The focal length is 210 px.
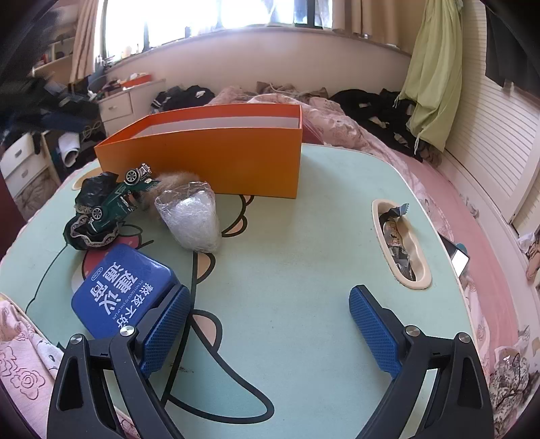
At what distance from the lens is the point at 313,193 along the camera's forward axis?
0.650ft

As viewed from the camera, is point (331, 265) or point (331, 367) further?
point (331, 265)

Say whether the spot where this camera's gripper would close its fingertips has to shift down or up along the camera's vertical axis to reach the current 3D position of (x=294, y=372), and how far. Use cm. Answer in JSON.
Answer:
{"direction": "down", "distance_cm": 3.4}

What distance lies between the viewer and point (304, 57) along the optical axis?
0.972 m

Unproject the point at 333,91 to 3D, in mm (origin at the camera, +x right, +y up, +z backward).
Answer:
(420, 903, -1095)

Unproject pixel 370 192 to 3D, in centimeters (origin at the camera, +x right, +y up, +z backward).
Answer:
(10.8, 3.9, -20.1)

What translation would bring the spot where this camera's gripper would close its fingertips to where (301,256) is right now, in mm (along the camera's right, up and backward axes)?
(21, 18, -11)

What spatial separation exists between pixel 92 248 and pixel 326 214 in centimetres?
21.4

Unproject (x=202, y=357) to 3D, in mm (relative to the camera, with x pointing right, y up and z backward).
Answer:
(-35, -66, -89)

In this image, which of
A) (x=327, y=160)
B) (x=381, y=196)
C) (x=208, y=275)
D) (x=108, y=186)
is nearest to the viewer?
(x=208, y=275)

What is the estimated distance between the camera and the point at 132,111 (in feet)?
3.274

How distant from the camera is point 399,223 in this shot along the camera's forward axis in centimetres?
16.5

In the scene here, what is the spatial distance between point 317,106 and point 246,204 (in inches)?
40.42

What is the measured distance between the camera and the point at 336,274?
0.423 feet

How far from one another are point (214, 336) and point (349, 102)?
1345mm

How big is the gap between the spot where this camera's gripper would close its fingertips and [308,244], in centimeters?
4.2

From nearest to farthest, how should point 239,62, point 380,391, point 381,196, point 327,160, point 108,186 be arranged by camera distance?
point 380,391
point 108,186
point 381,196
point 327,160
point 239,62

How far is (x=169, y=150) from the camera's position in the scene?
0.167 metres

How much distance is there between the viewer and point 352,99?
1025 mm

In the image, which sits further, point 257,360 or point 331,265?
point 331,265

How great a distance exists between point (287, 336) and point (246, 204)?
0.120 metres

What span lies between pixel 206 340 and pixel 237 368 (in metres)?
0.023

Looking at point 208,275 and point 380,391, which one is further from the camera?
point 208,275

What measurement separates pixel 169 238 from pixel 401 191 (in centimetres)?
24.7

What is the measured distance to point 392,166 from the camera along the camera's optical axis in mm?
258

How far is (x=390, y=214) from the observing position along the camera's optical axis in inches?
6.86

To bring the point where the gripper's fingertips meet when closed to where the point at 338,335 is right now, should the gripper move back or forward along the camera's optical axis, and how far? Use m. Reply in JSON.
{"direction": "back", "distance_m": 0.031}
